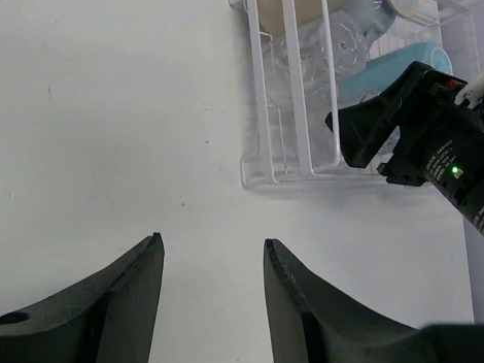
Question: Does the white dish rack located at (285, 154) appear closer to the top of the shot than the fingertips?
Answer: yes

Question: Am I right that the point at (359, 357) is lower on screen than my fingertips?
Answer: yes

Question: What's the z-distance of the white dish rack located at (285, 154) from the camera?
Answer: 51 cm

